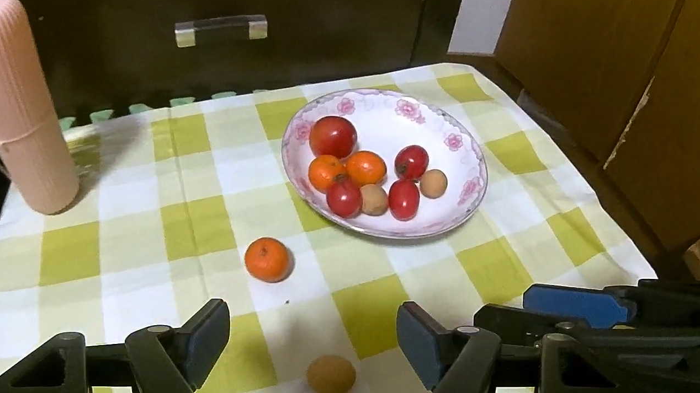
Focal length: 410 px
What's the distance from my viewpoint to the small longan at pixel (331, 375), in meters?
0.241 meters

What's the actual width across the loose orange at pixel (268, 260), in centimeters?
3.6 centimeters

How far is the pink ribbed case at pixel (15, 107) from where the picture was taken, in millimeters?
224 millimeters

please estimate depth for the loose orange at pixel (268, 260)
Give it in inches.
11.2 inches

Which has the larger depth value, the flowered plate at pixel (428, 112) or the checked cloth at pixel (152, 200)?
the flowered plate

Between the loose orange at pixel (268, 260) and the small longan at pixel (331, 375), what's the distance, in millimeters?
91 millimeters

